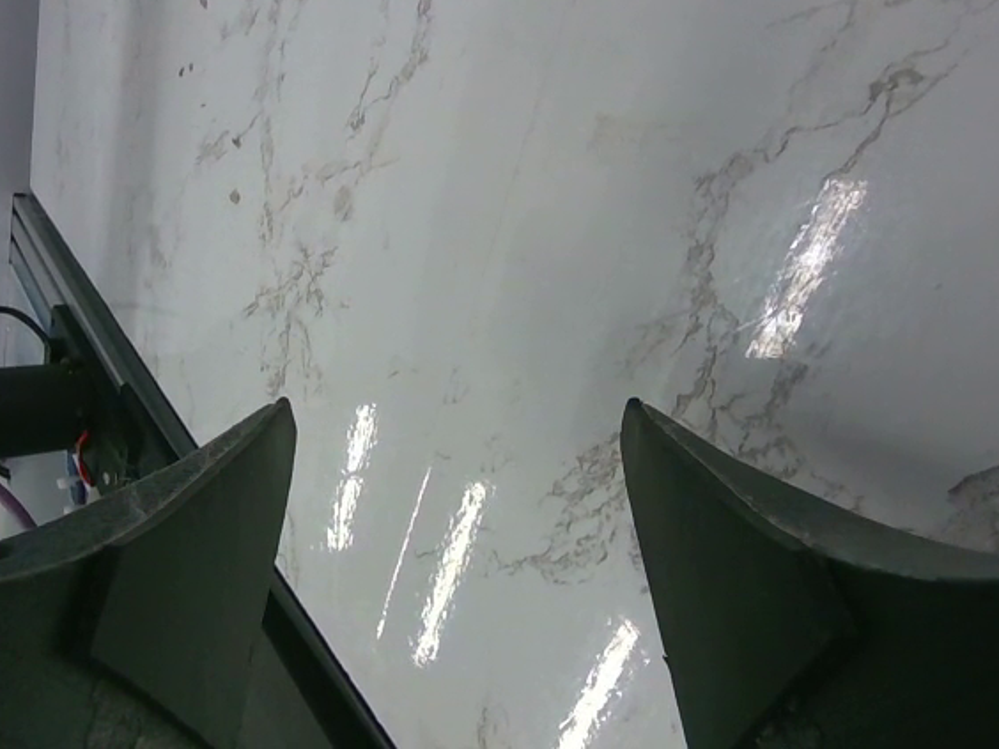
<question>What's the lateral misalignment of the black rail @ <123, 358> relative to the jaws?</question>
<answer>Best guess: 22.8 cm left.</answer>
<question>how far forward must the claw go to be level with the black rail @ <123, 358></question>
<answer>The black rail @ <123, 358> is 20.5 cm ahead.</answer>
